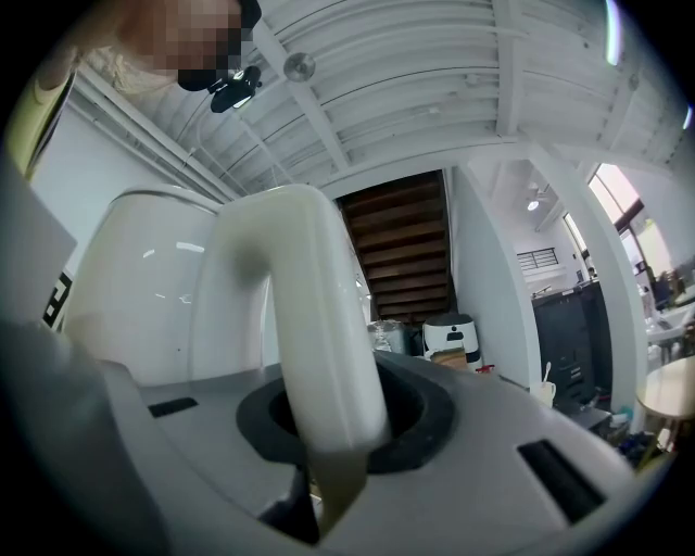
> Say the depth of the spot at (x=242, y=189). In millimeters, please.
Its depth is about 1855 millimeters.
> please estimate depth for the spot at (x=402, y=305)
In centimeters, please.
That's 286.5 centimeters.
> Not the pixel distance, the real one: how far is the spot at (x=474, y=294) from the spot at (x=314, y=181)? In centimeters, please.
Looks like 224.8 centimeters.
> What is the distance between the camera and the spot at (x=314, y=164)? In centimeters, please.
Estimated at 163.9 centimeters.
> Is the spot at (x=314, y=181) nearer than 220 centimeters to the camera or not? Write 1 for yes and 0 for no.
1
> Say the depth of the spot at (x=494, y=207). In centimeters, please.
Roughly 101.5 centimeters.
